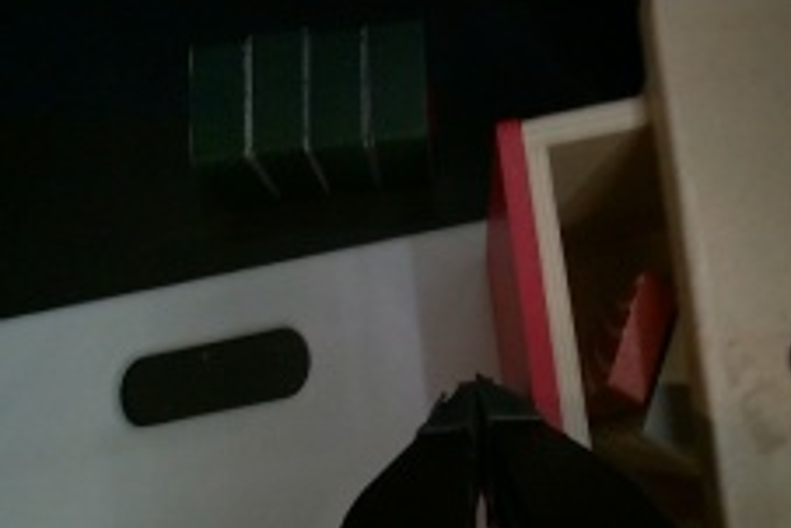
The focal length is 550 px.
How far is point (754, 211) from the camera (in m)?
0.12
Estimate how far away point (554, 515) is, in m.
0.08
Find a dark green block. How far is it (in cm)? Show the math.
Location: (400, 110)
Edges: (371, 107), (423, 104)
Span in pixels = √((423 − 371)² + (107 − 104)²) = 52 px
True span ≈ 2.0 cm
Depth = focal length × true span ÷ span in pixels = 550 × 2.0 ÷ 52 = 21.2 cm
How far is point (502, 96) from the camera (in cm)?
24.5
